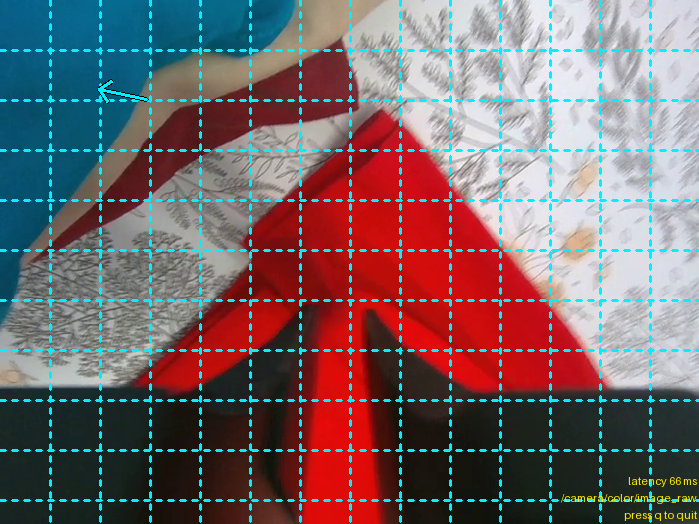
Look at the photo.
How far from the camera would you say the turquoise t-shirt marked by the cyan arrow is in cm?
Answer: 8.3 cm
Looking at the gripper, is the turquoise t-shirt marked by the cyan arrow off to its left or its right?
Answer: left
